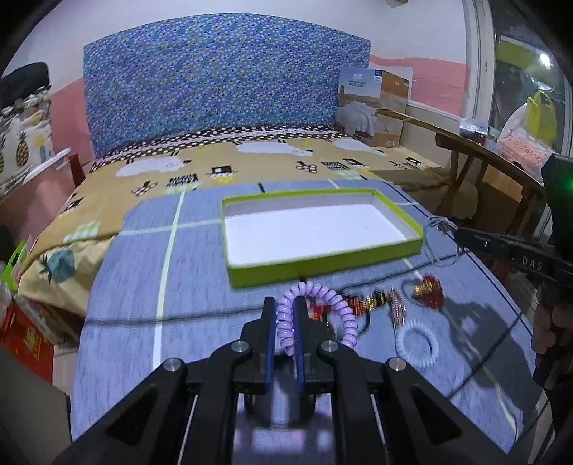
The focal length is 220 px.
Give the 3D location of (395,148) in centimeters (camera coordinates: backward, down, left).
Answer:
(-121.2, -64.4, -74.1)

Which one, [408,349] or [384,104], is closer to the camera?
[408,349]

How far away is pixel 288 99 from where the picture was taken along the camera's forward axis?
1207 mm

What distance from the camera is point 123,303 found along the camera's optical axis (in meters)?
0.189

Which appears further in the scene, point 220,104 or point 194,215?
point 220,104

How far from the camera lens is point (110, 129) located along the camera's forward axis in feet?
2.865

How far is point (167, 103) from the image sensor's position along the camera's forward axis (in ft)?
3.121

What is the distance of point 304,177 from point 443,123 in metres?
1.096

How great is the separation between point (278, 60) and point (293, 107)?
350 millimetres

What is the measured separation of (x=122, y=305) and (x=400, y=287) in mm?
321

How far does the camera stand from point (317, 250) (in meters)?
0.281

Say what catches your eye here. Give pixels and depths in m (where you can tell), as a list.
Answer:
- purple coil bracelet [332,304]
- pale blue coil [417,343]: 0.176 m
- red bead bracelet [427,287]
- blue bedspread [136,294]: 0.203 m

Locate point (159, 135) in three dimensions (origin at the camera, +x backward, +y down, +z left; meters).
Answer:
(-1.050, -0.665, 0.745)

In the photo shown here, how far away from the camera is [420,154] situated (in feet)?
3.790

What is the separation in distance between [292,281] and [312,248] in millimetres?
64

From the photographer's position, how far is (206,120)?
111.6cm

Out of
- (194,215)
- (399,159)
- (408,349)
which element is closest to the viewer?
(408,349)

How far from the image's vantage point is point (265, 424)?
12.2 centimetres
